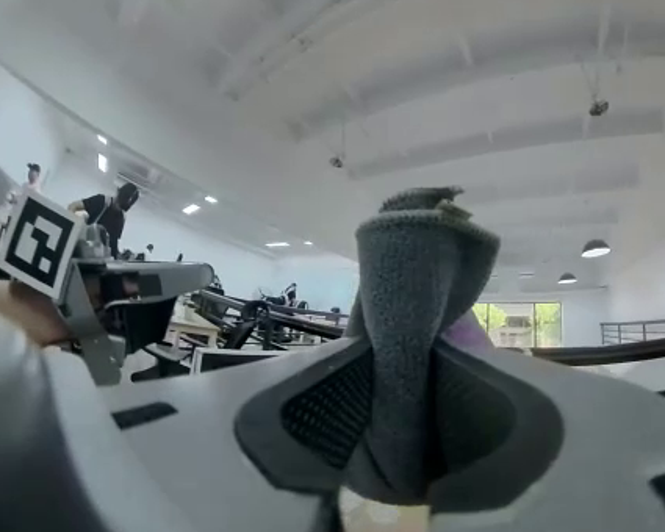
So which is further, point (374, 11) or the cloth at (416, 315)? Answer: point (374, 11)
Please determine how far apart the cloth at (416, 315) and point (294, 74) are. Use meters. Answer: roughly 3.15 m
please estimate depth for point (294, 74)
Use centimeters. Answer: roughly 227 cm
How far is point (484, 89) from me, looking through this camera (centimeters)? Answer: roughly 182 cm
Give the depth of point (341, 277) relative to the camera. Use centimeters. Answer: roughly 661 cm
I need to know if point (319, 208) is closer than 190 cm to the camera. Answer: no
